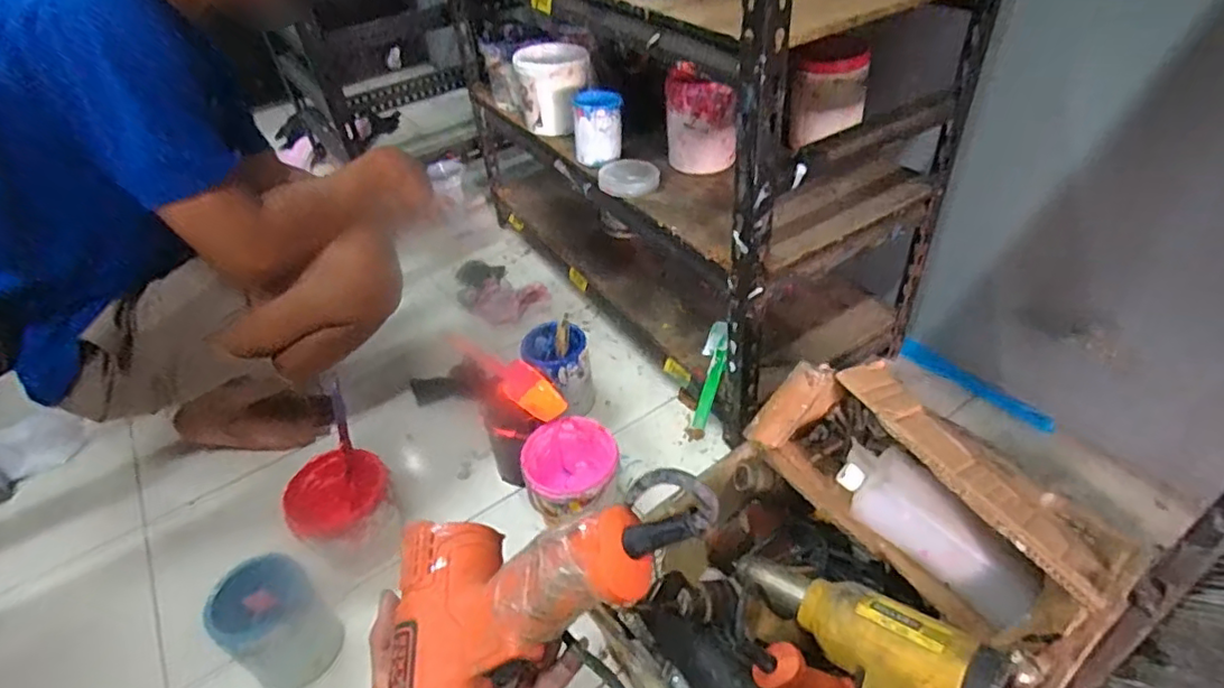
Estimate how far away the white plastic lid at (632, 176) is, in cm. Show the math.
Opposite edges: (597, 178), (660, 178)
Real span ≈ 9.6 cm
Span in the image = 660 − 597 = 63 px
Focal length ≈ 630 px
Distance from the camera = focal length × real span ÷ span in the image = 630 × 9.6 ÷ 63 = 96.0 cm
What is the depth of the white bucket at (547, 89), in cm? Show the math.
Opposite edges: (551, 41), (551, 137)
Real span ≈ 16.4 cm
Span in the image = 137 − 41 = 96 px
Distance from the camera = focal length × real span ÷ span in the image = 630 × 16.4 ÷ 96 = 107.6 cm
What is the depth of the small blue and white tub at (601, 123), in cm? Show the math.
Opposite edges: (598, 88), (595, 168)
Real span ≈ 12.7 cm
Span in the image = √((598 − 595)² + (168 − 88)²) = 80 px
Distance from the camera = focal length × real span ÷ span in the image = 630 × 12.7 ÷ 80 = 100.0 cm
